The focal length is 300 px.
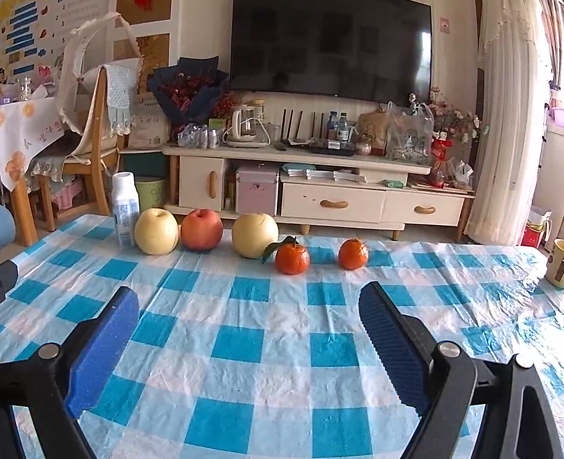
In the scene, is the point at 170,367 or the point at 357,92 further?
the point at 357,92

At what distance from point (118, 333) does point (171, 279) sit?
364mm

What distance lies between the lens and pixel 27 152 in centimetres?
103.1

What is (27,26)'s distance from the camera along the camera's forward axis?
1302 millimetres

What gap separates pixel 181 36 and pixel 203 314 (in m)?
1.752

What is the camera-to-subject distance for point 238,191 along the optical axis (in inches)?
58.88

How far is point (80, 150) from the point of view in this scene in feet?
4.035

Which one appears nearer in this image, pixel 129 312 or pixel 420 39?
pixel 129 312

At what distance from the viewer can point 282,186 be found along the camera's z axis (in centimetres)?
151.4

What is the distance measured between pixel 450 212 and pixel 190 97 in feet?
5.295

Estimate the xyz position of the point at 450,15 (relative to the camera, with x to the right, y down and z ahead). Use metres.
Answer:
(1.187, -1.365, 1.371)

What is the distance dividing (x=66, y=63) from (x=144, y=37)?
0.618m

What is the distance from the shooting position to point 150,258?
0.480m

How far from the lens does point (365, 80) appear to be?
1549mm

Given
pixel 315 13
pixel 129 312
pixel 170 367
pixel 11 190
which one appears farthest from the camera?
pixel 315 13

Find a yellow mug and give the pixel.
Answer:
(563, 262)

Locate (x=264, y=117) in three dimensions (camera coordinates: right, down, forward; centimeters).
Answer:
(-9.2, -65.3, 166.4)

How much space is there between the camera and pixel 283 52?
58.29 inches
